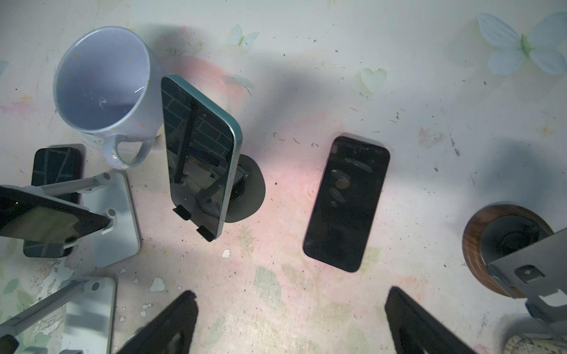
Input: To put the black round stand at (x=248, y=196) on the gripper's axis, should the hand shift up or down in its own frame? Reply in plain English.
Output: In the tool frame, pointing straight at the black round stand at (x=248, y=196) requires the gripper to move down.
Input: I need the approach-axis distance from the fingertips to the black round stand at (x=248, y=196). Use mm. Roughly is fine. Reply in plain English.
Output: The gripper's remaining advance to be level with the black round stand at (x=248, y=196) is 167 millimetres.
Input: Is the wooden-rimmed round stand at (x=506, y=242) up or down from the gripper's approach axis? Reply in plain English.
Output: In the gripper's frame, the vertical direction toward the wooden-rimmed round stand at (x=506, y=242) is down.
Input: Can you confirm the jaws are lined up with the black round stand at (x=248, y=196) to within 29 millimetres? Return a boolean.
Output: False
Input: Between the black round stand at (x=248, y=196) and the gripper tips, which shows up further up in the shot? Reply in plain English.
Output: In the shot, the black round stand at (x=248, y=196) appears further up.
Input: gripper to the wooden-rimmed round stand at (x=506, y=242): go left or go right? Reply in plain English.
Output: The wooden-rimmed round stand at (x=506, y=242) is positioned to the gripper's right.
